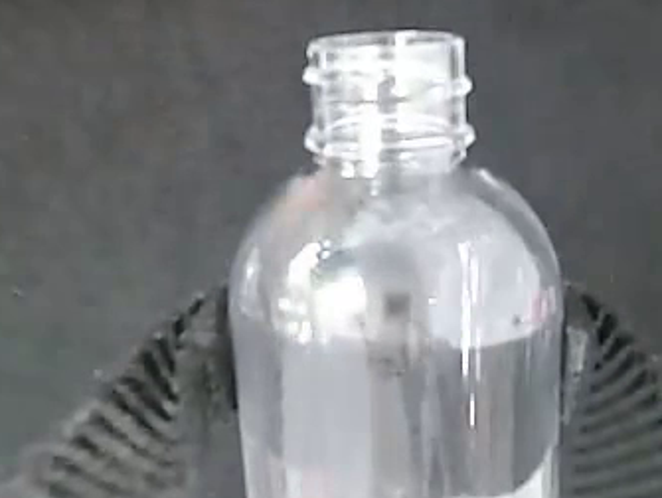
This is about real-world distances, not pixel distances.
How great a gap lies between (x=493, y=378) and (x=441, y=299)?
0.012 meters

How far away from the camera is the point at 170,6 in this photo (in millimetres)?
231

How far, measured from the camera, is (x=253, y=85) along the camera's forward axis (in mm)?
234

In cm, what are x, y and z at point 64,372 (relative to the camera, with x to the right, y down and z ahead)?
(-7.1, 3.3, 24.7)

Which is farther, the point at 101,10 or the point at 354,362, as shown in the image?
the point at 101,10

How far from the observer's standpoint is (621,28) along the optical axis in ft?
0.765

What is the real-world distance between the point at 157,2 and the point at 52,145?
0.150 feet

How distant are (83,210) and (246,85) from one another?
5.4 centimetres

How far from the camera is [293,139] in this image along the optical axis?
0.778 ft

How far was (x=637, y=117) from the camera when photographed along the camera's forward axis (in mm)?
238

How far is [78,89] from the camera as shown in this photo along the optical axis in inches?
9.21

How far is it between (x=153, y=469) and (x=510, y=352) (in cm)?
4.6

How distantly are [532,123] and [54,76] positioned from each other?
12.6cm

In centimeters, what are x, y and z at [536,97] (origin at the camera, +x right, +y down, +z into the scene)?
(5.5, -4.1, 23.6)

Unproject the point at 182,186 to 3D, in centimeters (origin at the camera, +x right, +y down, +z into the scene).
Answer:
(-3.9, -1.7, 23.9)

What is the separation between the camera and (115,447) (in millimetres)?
104

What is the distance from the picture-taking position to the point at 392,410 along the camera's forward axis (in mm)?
115

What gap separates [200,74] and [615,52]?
111 millimetres

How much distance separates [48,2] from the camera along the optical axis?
230 mm

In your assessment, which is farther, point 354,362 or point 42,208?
point 42,208

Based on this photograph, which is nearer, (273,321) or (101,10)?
(273,321)
